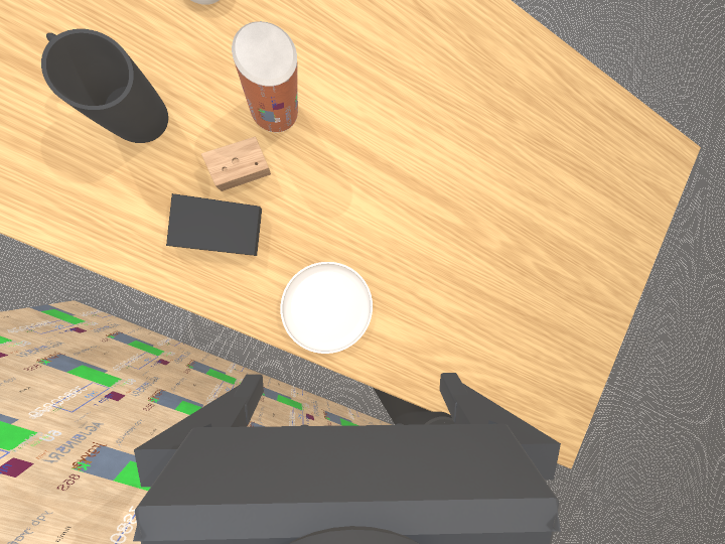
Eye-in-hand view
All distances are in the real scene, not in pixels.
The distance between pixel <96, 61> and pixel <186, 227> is 0.201 m.
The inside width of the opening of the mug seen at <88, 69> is 0.072 m.
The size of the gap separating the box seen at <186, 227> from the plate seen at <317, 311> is 0.058 m.
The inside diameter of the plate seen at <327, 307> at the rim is 0.129 m.
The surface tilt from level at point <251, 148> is 0 deg.
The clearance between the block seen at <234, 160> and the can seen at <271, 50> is 0.023 m.
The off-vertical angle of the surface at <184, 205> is 90 deg.
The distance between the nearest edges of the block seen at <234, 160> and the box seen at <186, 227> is 0.016 m.
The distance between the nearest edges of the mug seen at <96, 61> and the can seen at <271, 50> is 0.103 m.
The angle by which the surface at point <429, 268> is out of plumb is 90 deg.
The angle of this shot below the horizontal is 78 deg.
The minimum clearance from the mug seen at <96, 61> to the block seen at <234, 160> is 0.063 m.
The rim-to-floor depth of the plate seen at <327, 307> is 0.009 m.
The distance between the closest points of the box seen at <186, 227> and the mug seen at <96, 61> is 0.078 m.
